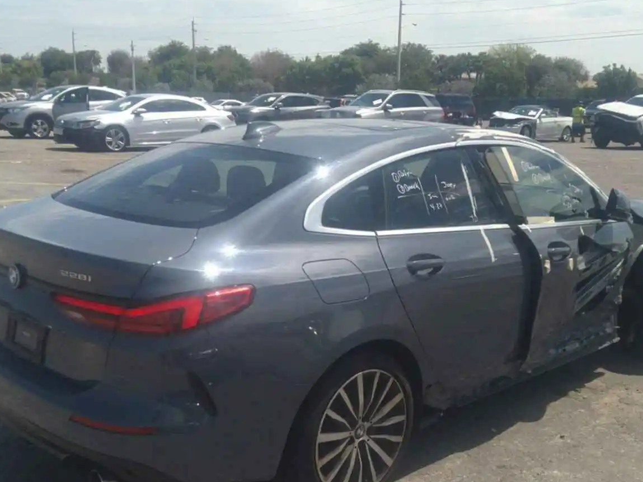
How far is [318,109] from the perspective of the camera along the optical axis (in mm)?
10013

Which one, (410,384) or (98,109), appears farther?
(98,109)

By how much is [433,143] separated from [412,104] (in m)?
22.8

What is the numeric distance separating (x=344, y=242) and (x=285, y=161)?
545mm

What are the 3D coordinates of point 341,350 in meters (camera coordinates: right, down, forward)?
(0.08, 0.45, 3.59)

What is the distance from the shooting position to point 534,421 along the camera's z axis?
4939mm

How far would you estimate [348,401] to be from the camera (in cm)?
373

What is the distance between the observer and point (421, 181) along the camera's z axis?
4.31 m

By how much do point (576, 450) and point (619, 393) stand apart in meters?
0.99

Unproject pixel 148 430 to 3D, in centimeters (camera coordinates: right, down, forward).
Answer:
(-63, 68, 321)

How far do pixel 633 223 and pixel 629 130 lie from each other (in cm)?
2625

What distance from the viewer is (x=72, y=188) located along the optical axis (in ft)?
14.7

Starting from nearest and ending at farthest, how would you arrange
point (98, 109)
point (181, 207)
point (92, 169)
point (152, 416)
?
point (152, 416) → point (181, 207) → point (92, 169) → point (98, 109)

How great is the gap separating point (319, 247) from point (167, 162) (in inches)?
46.5

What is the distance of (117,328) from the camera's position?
3269 mm

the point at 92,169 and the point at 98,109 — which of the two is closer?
the point at 92,169

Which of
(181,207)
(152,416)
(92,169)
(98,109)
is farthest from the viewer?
(98,109)

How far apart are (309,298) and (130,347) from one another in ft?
2.35

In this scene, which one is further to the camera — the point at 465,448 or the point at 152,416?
the point at 465,448

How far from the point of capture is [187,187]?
415 cm

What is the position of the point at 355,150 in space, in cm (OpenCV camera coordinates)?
(16, -42, 417)

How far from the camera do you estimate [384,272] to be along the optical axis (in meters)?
3.86

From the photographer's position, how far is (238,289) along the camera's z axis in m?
3.33
